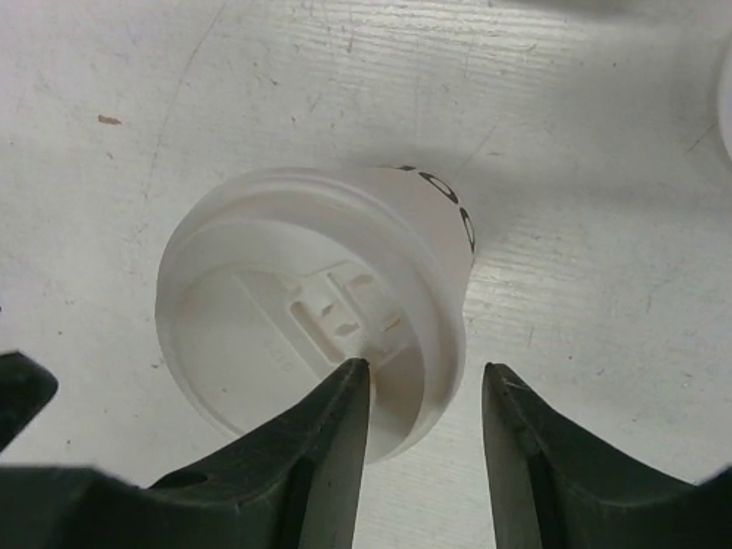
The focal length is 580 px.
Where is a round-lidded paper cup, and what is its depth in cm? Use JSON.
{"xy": [298, 273], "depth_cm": 14.0}
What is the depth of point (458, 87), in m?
0.235
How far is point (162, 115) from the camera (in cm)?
26.8
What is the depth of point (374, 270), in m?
0.136
